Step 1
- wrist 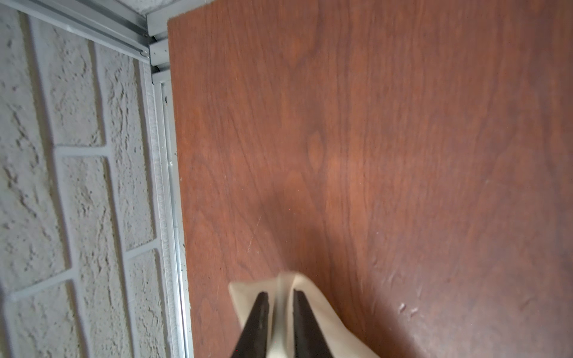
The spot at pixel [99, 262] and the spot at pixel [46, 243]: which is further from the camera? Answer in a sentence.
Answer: My answer is the spot at pixel [99, 262].
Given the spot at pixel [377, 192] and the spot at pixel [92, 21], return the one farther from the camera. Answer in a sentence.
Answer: The spot at pixel [92, 21] is farther.
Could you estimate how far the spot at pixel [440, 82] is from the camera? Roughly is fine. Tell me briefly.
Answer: 12 cm, roughly.
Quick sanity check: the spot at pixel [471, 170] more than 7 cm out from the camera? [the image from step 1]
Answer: yes
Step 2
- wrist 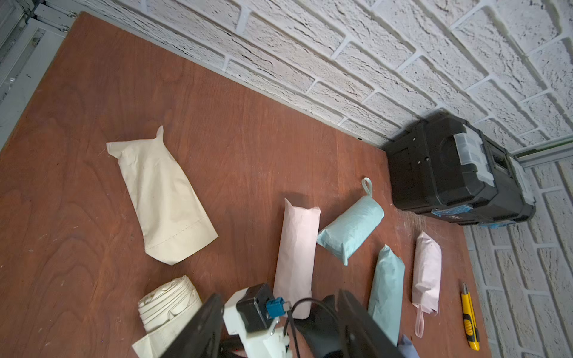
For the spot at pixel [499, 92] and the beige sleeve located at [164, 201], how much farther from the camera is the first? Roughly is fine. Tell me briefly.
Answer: 18 cm.
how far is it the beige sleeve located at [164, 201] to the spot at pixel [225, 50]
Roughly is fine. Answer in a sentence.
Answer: That's roughly 29 cm.
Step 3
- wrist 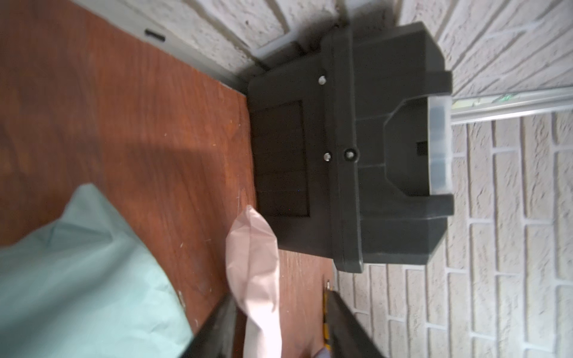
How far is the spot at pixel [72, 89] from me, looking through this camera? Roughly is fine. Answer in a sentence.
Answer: I'd estimate 10 cm.
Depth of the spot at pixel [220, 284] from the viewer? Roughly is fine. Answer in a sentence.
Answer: That's 18 cm.
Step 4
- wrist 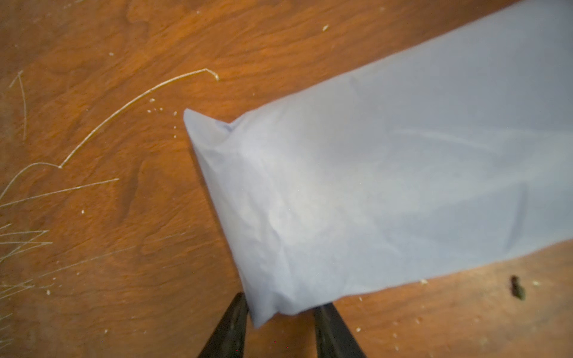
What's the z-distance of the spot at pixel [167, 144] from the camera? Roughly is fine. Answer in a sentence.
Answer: That's 11 cm.
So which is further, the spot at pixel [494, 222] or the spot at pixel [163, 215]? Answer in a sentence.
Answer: It's the spot at pixel [163, 215].
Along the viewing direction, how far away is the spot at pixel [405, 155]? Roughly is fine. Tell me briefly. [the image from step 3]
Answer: Looks like 16 cm.
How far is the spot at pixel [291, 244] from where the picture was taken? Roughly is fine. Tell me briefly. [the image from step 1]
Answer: Roughly 18 cm from the viewpoint.
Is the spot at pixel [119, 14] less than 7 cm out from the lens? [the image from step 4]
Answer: no
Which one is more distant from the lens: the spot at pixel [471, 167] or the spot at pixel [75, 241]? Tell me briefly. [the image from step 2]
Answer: the spot at pixel [471, 167]
